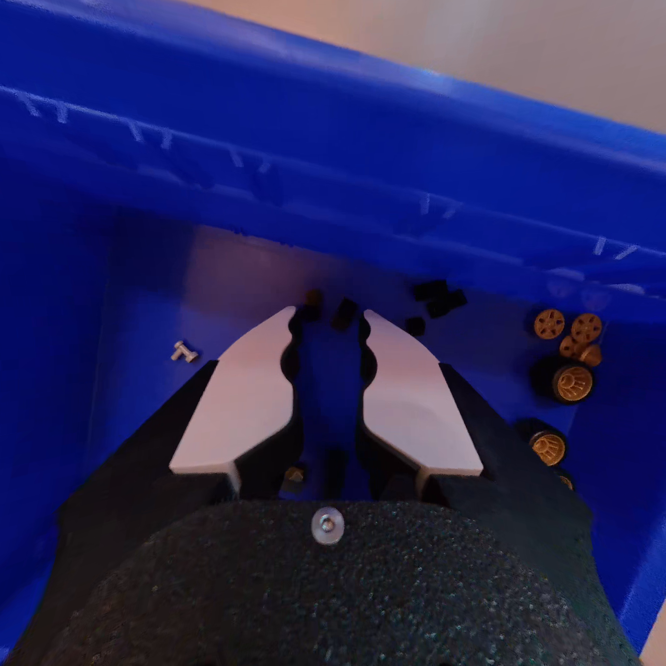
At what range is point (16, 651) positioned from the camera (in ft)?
0.13

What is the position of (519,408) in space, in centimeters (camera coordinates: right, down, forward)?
(10.6, 4.3, 15.8)

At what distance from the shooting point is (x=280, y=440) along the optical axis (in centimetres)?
6.9

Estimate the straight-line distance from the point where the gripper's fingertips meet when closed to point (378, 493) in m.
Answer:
0.10

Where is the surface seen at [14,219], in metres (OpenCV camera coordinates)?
(-0.115, -0.041, 0.101)

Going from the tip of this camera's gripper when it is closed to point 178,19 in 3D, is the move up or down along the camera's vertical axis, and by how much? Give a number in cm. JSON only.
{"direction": "up", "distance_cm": 3.5}

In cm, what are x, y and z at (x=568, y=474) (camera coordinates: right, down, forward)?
(12.5, 7.5, 14.9)

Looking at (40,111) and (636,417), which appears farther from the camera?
(636,417)

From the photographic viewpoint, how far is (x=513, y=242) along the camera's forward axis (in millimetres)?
84

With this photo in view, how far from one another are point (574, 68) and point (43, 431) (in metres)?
0.30

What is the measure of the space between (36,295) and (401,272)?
6.28 inches

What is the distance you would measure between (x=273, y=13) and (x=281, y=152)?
0.407 ft

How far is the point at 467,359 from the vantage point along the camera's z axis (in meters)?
0.15

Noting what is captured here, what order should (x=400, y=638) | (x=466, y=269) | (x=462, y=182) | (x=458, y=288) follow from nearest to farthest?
(x=400, y=638) → (x=462, y=182) → (x=466, y=269) → (x=458, y=288)

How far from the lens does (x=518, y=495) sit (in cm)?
5.8

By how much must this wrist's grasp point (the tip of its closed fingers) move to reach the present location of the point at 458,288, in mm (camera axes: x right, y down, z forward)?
(68, -14, 4)

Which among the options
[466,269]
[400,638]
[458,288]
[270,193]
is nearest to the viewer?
[400,638]

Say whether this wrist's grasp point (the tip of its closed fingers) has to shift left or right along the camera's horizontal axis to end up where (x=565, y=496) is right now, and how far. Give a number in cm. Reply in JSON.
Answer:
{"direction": "right", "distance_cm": 4.9}

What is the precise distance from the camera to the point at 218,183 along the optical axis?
0.09m

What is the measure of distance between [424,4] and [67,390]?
24.6 cm

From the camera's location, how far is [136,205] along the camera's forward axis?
12.9cm

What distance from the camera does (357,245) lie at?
0.389ft

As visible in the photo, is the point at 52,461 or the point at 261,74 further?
the point at 52,461

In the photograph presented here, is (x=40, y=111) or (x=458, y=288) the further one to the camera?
(x=458, y=288)

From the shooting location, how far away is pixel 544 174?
5.3 centimetres

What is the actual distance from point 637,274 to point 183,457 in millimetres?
138

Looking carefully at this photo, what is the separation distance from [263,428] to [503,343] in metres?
0.14
